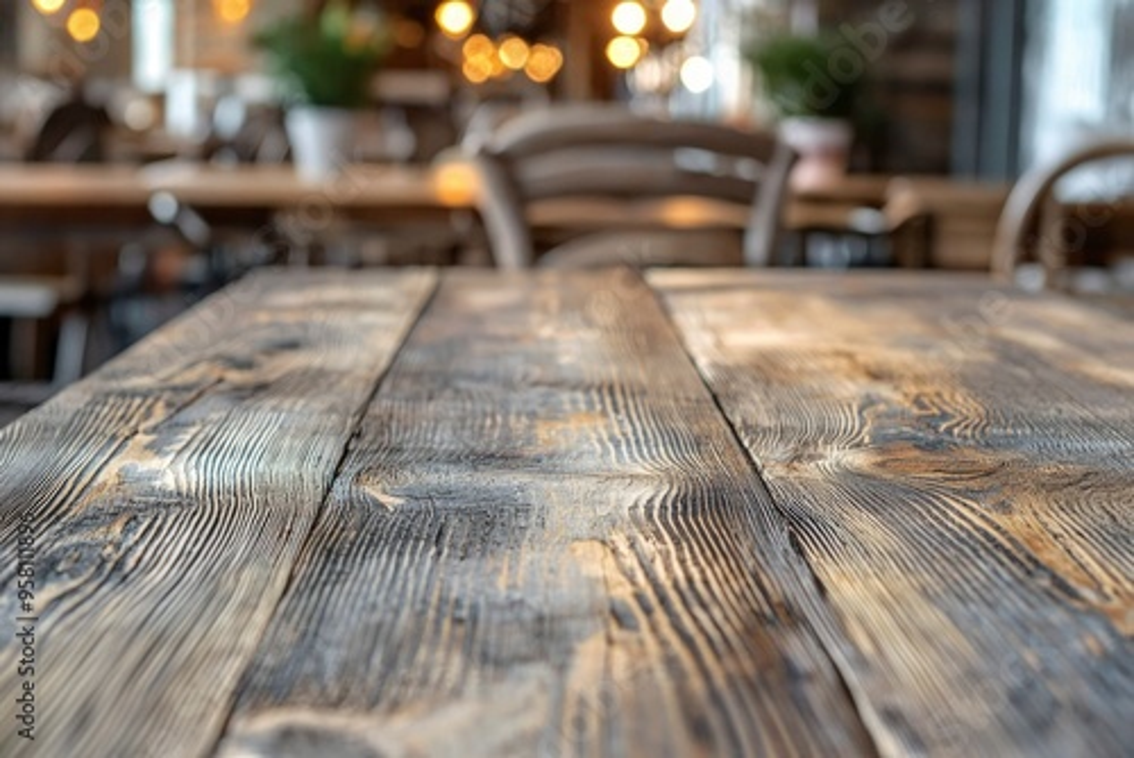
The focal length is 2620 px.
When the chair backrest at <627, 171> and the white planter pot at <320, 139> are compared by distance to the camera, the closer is the chair backrest.
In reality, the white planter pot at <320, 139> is 13.6 centimeters wide.
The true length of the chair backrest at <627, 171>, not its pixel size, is 44.7 centimeters.
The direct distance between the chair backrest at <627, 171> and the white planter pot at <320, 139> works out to 123.8 centimeters.
